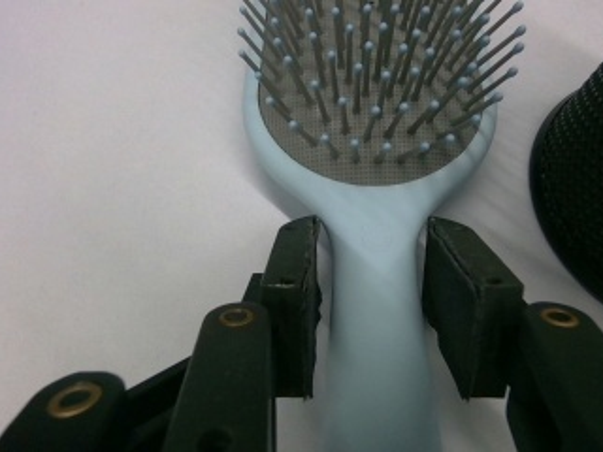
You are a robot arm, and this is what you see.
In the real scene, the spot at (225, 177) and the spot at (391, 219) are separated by 2.3 inches, point to point.
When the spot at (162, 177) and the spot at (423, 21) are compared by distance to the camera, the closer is the spot at (423, 21).
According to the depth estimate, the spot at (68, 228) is 4.9 inches from the camera.
